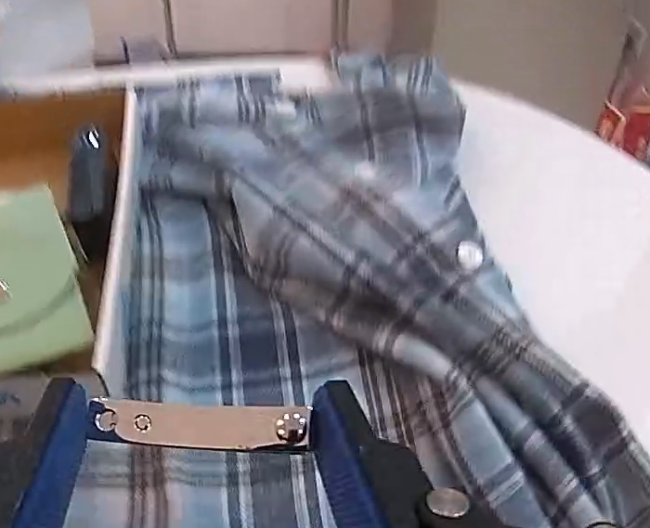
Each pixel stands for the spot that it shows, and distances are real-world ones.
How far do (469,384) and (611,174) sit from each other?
0.237m

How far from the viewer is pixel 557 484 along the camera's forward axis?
0.632 ft

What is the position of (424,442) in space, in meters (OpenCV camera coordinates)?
(0.043, 0.072, 0.224)

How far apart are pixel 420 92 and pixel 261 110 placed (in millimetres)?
98

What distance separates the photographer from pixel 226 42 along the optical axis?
1.675 meters

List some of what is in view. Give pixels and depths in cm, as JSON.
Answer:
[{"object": "flat silver metal clip", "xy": [200, 426], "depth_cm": 13.0}, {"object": "cardboard box", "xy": [117, 230], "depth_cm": 22.9}, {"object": "green pouch", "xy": [1, 290], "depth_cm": 21.8}]

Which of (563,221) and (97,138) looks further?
(563,221)

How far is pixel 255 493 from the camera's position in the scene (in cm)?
20.6

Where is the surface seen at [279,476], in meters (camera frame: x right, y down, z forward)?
(-0.015, 0.082, 0.211)

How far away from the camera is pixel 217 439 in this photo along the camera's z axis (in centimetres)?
12.9

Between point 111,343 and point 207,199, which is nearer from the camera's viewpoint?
point 111,343

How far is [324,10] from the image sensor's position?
1.617m

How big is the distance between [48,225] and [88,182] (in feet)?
0.100

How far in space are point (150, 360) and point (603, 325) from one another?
0.228 m

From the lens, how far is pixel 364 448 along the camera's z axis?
0.096 metres

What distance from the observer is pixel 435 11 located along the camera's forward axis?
1.183 metres

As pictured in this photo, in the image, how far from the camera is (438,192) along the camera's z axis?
308mm

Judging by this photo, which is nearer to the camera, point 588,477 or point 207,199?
point 588,477
